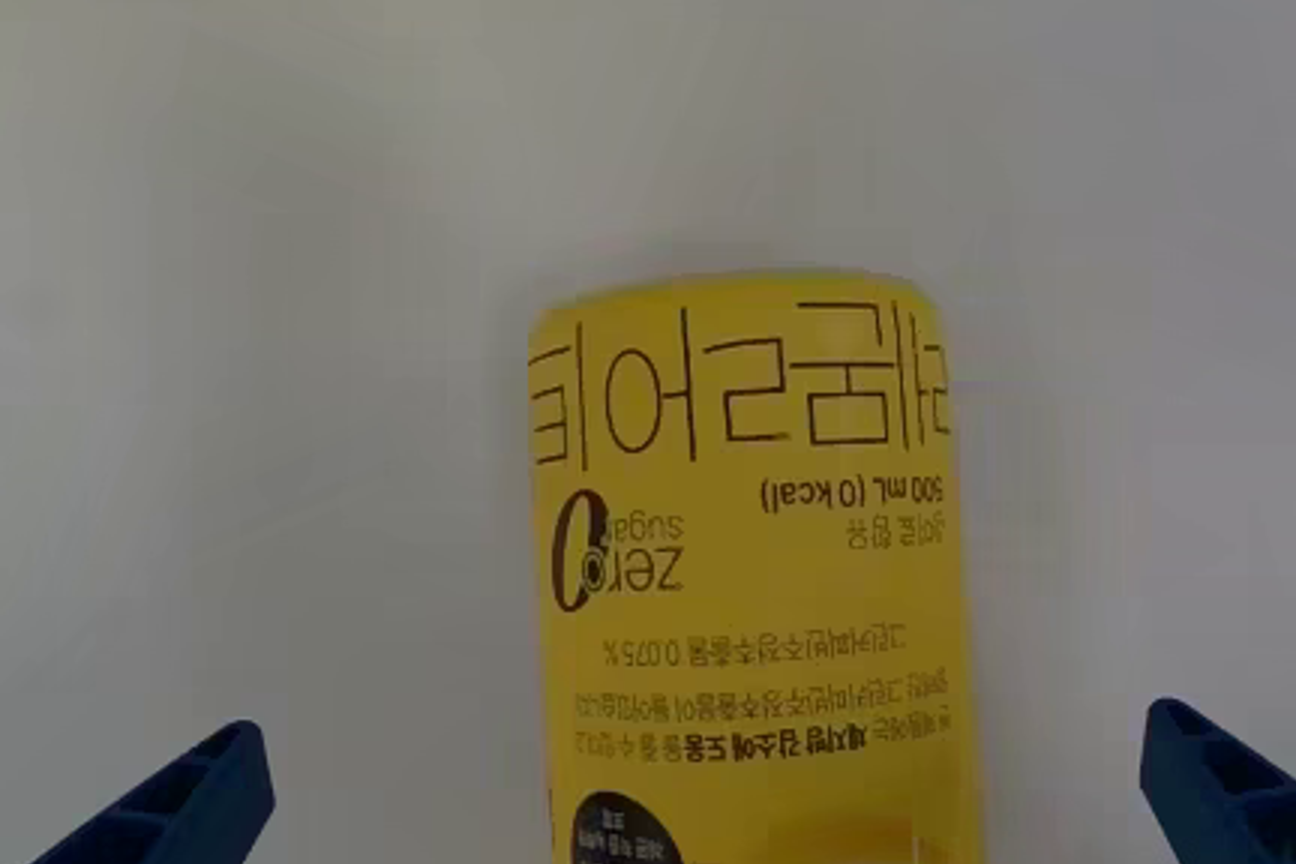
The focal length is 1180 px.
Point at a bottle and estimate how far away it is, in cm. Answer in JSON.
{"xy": [763, 769], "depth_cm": 14.7}
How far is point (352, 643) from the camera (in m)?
0.210
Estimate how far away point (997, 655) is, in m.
0.202
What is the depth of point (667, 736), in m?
0.150
